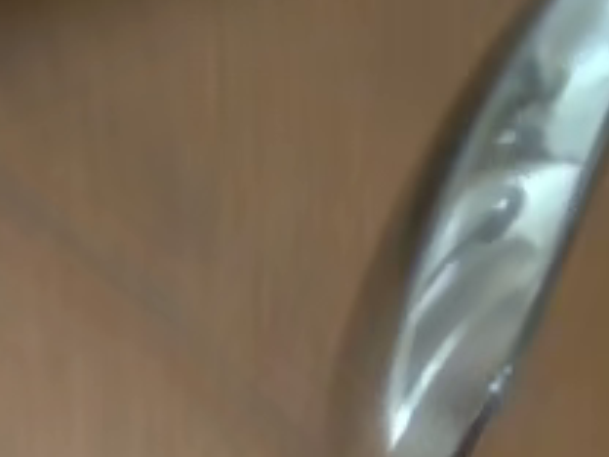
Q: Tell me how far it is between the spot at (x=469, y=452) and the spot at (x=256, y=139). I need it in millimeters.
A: It comes to 102 millimeters.
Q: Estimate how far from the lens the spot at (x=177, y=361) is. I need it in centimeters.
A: It's roughly 21.8 centimeters from the lens.
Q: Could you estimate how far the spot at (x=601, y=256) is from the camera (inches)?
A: It's 10.9 inches away.
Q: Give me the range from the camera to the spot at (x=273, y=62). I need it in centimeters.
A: Roughly 23.4 centimeters from the viewpoint.
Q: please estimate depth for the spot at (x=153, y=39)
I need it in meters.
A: Looks like 0.222 meters.
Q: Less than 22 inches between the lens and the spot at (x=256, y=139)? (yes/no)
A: Yes
